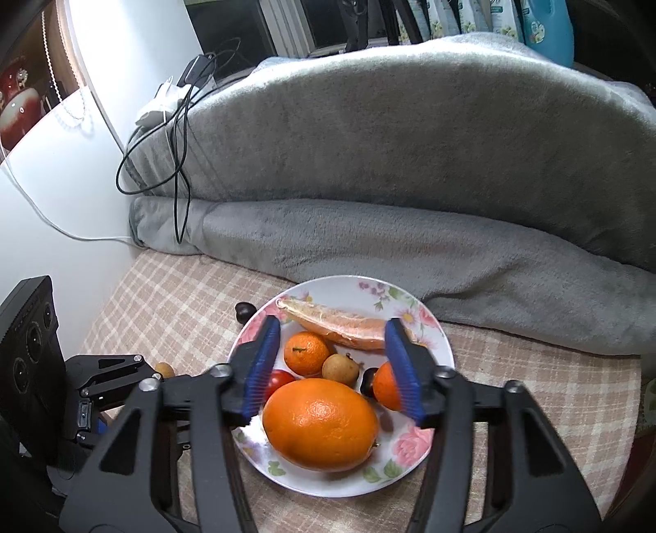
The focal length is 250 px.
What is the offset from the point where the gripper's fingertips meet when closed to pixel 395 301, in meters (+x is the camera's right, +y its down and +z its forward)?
(0.051, -0.003, 0.069)

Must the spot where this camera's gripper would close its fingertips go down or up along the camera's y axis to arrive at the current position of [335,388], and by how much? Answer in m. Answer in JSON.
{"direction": "down", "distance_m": 0.042}

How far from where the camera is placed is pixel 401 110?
0.143m

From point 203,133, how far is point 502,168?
29.3 cm

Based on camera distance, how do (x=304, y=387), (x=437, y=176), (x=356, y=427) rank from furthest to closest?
(x=437, y=176) → (x=304, y=387) → (x=356, y=427)

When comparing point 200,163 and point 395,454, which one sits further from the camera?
point 200,163

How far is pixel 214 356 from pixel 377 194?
0.764 feet

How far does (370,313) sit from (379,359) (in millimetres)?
40

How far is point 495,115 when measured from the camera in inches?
4.45

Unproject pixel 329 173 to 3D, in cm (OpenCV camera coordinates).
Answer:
(-0.1, -7.7, 21.6)

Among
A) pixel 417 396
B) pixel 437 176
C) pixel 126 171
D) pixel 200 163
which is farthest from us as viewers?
pixel 126 171

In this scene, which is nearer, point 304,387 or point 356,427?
point 356,427

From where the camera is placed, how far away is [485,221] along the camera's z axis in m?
0.166

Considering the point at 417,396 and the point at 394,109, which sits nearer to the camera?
the point at 417,396

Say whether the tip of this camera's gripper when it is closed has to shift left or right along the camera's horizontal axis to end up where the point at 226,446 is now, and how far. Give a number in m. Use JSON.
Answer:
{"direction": "left", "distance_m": 0.027}

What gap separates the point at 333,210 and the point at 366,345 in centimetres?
11.9

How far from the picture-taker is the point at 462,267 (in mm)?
176

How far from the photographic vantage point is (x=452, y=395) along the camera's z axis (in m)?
0.062

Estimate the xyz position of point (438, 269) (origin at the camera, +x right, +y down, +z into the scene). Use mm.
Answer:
(86, 8, 188)

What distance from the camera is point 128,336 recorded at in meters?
0.284

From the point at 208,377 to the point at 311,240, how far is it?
0.583ft

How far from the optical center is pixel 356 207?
216 millimetres

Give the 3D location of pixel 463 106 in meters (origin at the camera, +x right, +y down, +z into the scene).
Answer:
(0.083, -0.096, 0.120)

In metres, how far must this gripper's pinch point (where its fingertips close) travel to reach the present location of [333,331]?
0.056

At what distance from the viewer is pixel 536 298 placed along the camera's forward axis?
0.473 ft

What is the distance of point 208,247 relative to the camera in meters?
0.322

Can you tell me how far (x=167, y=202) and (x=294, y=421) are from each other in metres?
0.426
